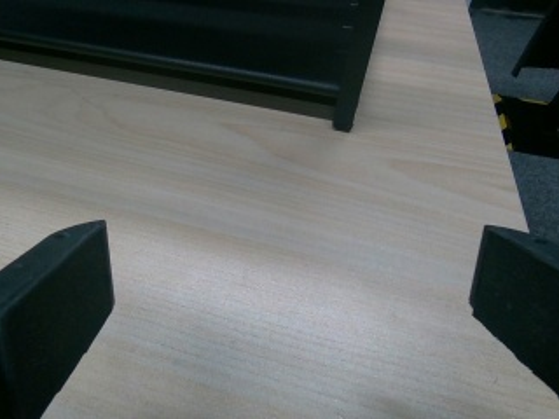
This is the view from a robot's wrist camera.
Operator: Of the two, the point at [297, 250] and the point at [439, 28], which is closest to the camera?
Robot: The nearer one is the point at [297, 250].
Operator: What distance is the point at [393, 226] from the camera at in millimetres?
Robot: It's 243 mm away.
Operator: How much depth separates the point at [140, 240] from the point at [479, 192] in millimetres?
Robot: The point at [479, 192] sits 55 mm further back.
